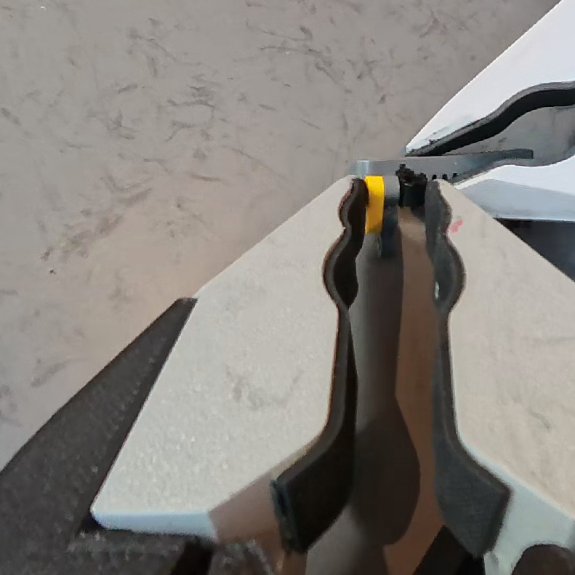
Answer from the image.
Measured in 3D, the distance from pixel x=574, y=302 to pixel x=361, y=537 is 83mm.
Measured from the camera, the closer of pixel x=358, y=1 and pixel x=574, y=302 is pixel x=574, y=302.
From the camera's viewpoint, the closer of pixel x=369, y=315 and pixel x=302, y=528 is pixel x=302, y=528.
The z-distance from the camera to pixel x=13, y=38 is 141mm.
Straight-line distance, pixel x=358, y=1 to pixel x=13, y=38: 95mm.
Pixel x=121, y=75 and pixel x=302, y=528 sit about 115mm from each other.
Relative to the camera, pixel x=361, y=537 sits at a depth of 142mm.
